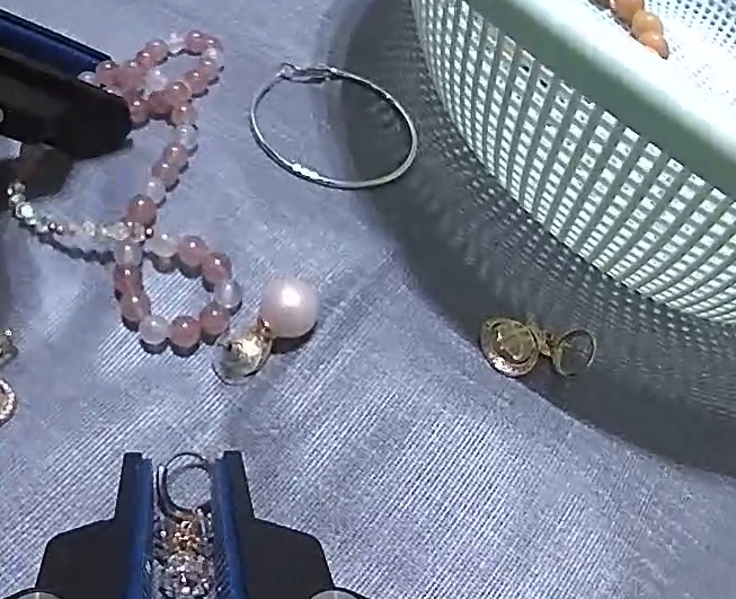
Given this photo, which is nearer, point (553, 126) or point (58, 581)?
point (58, 581)

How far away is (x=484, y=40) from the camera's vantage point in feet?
0.394

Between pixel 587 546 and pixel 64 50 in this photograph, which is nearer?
pixel 587 546

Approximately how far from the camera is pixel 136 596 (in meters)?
0.078

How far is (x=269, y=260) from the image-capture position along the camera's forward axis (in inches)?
5.53

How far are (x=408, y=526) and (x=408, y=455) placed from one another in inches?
0.52

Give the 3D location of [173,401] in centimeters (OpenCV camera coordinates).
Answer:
(-3.5, 1.9, 12.1)

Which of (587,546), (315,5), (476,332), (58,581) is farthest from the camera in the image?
(315,5)

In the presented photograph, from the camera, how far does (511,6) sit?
9.6cm

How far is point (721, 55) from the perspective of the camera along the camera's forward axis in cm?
21.5

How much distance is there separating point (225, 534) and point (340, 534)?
1.01 inches

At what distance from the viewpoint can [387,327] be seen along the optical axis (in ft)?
0.449

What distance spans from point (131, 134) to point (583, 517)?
0.424ft

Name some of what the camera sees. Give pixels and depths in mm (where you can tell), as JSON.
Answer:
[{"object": "gold crystal earring", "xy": [185, 543], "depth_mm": 106}, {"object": "orange bead bracelet", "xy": [609, 1]}]

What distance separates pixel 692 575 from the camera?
119 mm

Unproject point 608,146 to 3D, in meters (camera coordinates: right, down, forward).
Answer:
(0.042, -0.025, 0.112)

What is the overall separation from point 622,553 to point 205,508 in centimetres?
7.9

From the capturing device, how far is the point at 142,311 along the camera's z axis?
129 millimetres
